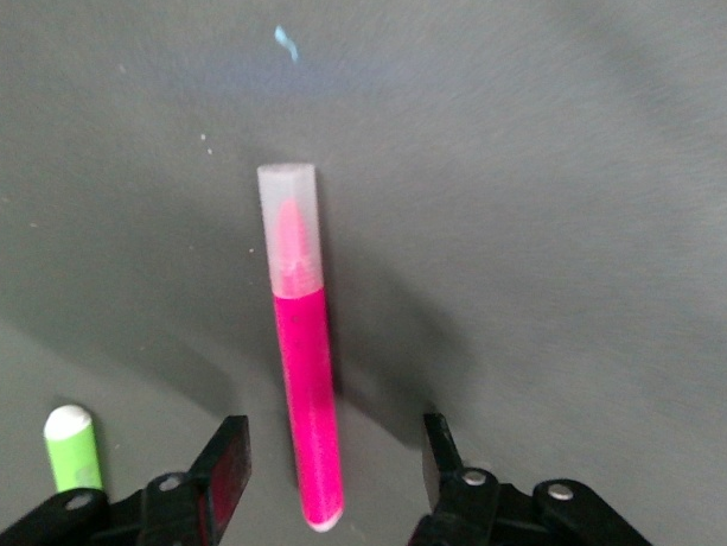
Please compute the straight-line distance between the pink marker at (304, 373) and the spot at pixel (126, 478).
Best guess: 11.8 centimeters.

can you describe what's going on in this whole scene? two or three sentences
a bright pink marker with a clear cap lies on a plain grey surface, with part of a lime green item with a white end at the lower left. two black gripper fingers reach in from the bottom edge. there are a few tiny specks and a small light blue scrap on the surface too.

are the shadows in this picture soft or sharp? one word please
soft

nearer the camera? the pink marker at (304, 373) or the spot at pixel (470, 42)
The spot at pixel (470, 42) sits closer.

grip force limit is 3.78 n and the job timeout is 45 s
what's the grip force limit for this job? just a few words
3.78 n

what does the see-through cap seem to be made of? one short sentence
it looks like translucent plastic.

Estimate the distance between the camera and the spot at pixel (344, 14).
Close to 11.1 centimeters.

